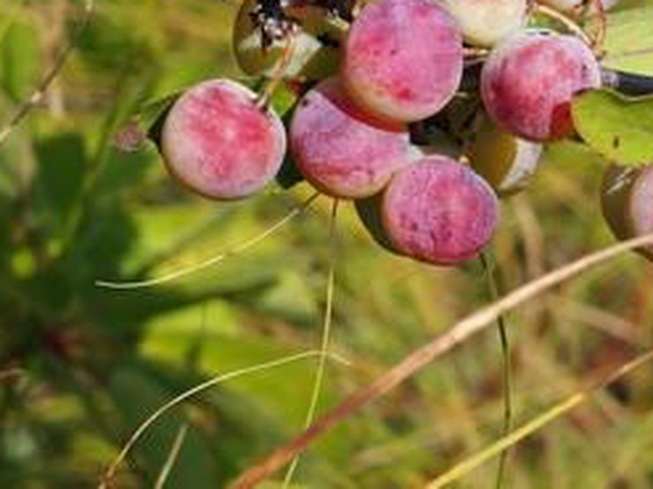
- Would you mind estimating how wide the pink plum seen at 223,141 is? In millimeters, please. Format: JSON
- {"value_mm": 21}
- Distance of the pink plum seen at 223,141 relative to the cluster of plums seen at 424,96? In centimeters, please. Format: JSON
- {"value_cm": 3.7}
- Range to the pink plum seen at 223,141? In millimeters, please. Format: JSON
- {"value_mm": 467}
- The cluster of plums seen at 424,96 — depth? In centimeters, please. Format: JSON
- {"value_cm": 45.5}
